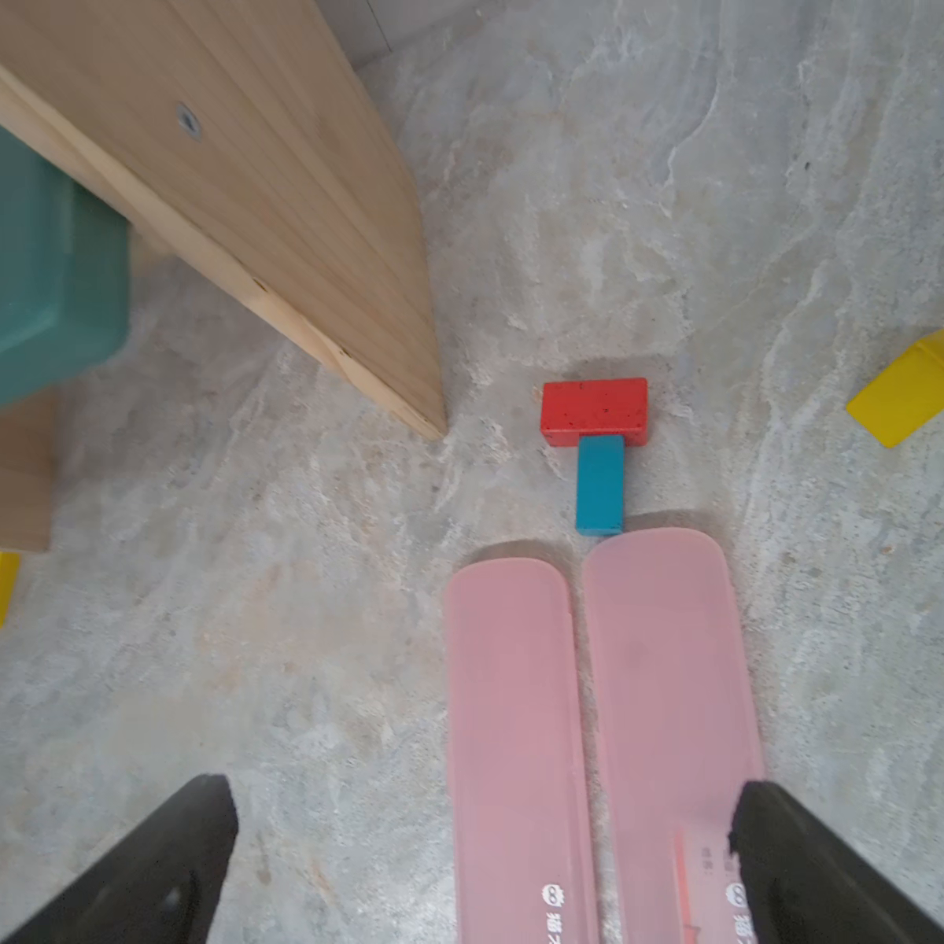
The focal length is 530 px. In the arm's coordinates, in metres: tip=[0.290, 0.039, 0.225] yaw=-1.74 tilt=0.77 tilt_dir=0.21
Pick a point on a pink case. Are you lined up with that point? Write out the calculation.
Pink case: pixel (527, 893)
Going straight down, the gripper lands at: (614, 688)
Error right in the picture ≈ -0.054 m
Error up in the picture ≈ -0.104 m
Picture right, in the arm's axes = (cos(yaw), sin(yaw)) = (cos(-1.74), sin(-1.74)) = (-0.168, -0.986)
Picture up, in the arm's axes = (-sin(yaw), cos(yaw)) = (0.986, -0.168)
Move = error right × picture right + error up × picture up = -0.054 × (-0.168, -0.986) + (-0.104) × (0.986, -0.168) = (-0.093, 0.071) m
New position = tip + move = (0.290, 0.039) + (-0.093, 0.071) = (0.197, 0.110) m
Distance to move = √((-0.093)² + 0.071²) = 0.117 m
Lined up (within 0.02 m)? 0.117 ≥ 0.02, so no
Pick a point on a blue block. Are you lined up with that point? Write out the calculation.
Blue block: pixel (600, 450)
Going straight down, the gripper lands at: (614, 688)
Error right in the picture ≈ 0.000 m
Error up in the picture ≈ 0.121 m
Picture right, in the arm's axes = (cos(yaw), sin(yaw)) = (cos(-1.74), sin(-1.74)) = (-0.168, -0.986)
Picture up, in the arm's axes = (-sin(yaw), cos(yaw)) = (0.986, -0.168)
Move = error right × picture right + error up × picture up = 0.000 × (-0.168, -0.986) + 0.121 × (0.986, -0.168) = (0.119, -0.020) m
New position = tip + move = (0.290, 0.039) + (0.119, -0.020) = (0.409, 0.019) m
Distance to move = √(0.119² + (-0.020)²) = 0.121 m
Lined up (within 0.02 m)? 0.121 ≥ 0.02, so no
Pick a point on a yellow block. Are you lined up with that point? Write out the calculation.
Yellow block: pixel (936, 368)
Going straight down, the gripper lands at: (614, 688)
Error right in the picture ≈ 0.157 m
Error up in the picture ≈ 0.140 m
Picture right, in the arm's axes = (cos(yaw), sin(yaw)) = (cos(-1.74), sin(-1.74)) = (-0.168, -0.986)
Picture up, in the arm's axes = (-sin(yaw), cos(yaw)) = (0.986, -0.168)
Move = error right × picture right + error up × picture up = 0.157 × (-0.168, -0.986) + 0.140 × (0.986, -0.168) = (0.112, -0.178) m
New position = tip + move = (0.290, 0.039) + (0.112, -0.178) = (0.402, -0.139) m
Distance to move = √(0.112² + (-0.178)²) = 0.210 m
Lined up (within 0.02 m)? 0.210 ≥ 0.02, so no
